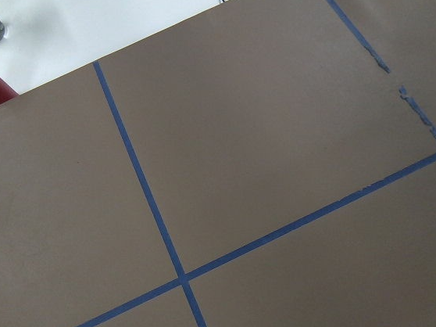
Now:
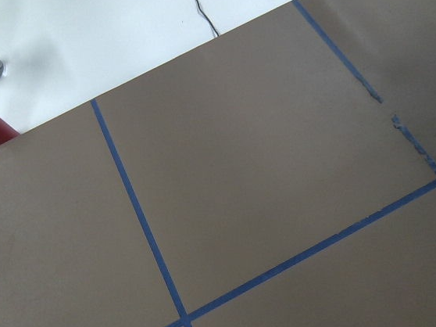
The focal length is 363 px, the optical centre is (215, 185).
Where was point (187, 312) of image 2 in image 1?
[185, 272]
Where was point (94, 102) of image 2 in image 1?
[97, 63]
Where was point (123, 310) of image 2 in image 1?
[122, 269]
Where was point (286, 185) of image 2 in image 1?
[289, 152]
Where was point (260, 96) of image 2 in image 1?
[266, 62]
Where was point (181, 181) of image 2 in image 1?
[183, 145]
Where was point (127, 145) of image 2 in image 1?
[130, 107]
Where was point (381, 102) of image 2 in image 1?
[389, 72]
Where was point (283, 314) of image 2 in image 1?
[281, 277]
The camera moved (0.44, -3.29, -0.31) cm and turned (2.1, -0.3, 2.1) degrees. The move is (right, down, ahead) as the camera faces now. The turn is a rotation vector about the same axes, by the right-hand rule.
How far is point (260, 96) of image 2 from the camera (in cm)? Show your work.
Same point in image 1: (266, 62)
Lens distortion: small
With the camera's turn undone = (266, 62) rotated by (-2.1, 0.3, -2.1) degrees = (263, 75)
Disparity in y = 75 - 96 = -21 px
Pixels from centre = 75 - 185 = -110 px
Depth = (focal length * move down - pixels from centre * move ahead) / disparity = (363 * (-3.29) - (-110) * (-0.31)) / (-21) = (-1194.27 - 34.1) / (-21) = -1228.37 / (-21) = 58.5 cm
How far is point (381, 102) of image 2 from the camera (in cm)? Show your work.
Same point in image 1: (389, 72)
Lens distortion: small
With the camera's turn undone = (389, 72) rotated by (-2.1, 0.3, -2.1) degrees = (385, 80)
Disparity in y = 80 - 102 = -22 px
Pixels from centre = 80 - 185 = -105 px
Depth = (focal length * move down - pixels from centre * move ahead) / disparity = (363 * (-3.29) - (-105) * (-0.31)) / (-22) = (-1194.27 - 32.55) / (-22) = -1226.82 / (-22) = 55.8 cm
